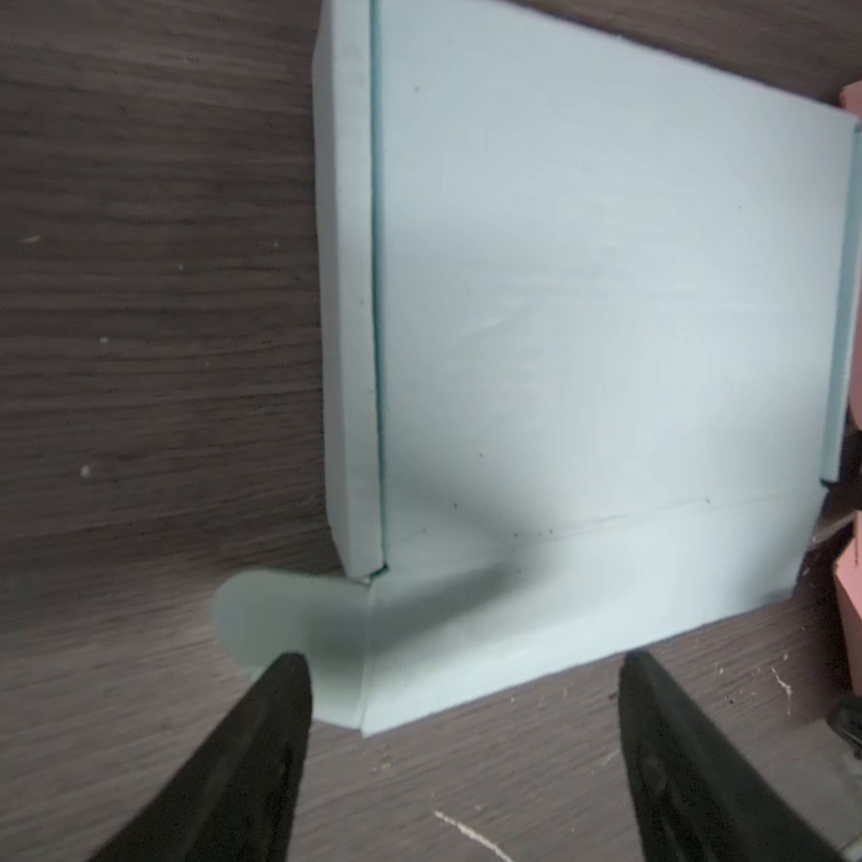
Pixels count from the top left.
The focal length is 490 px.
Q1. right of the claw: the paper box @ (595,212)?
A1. Yes.

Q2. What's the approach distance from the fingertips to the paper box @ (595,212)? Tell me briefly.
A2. 5.0 cm from the fingertips.

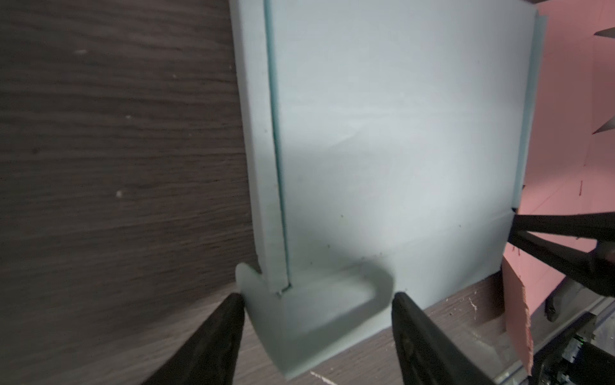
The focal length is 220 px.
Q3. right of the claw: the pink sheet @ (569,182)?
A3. Yes.

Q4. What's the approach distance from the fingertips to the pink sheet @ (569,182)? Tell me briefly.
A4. 16.6 cm from the fingertips.

